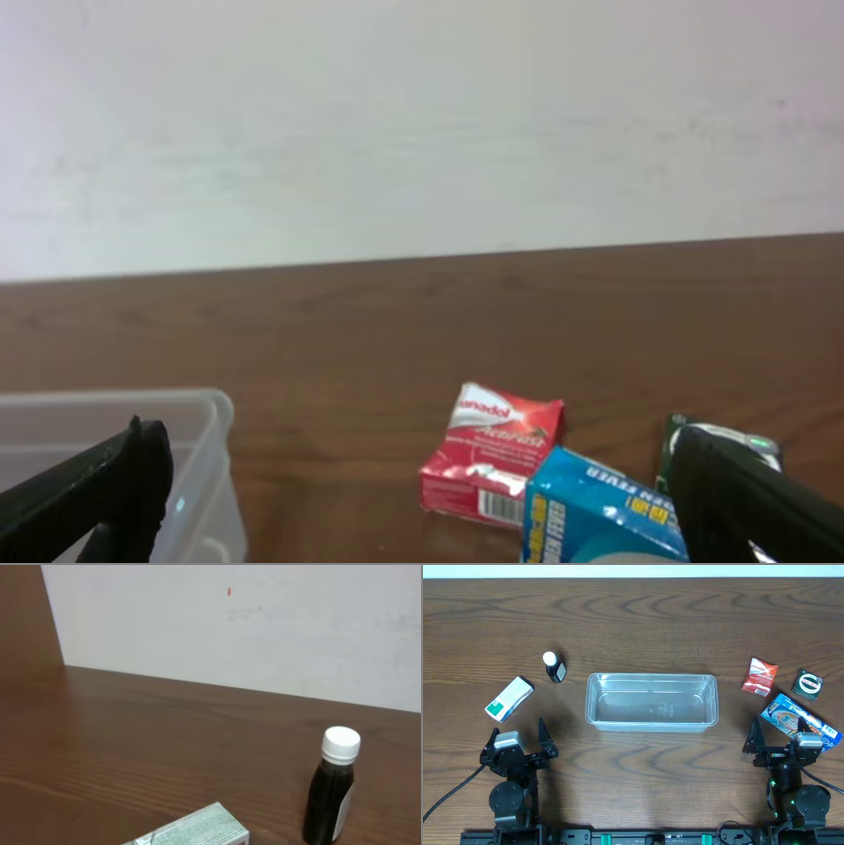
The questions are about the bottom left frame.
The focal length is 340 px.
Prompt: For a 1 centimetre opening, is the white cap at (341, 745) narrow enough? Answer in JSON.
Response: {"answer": false}

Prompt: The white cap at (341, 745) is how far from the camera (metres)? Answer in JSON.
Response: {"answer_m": 0.266}

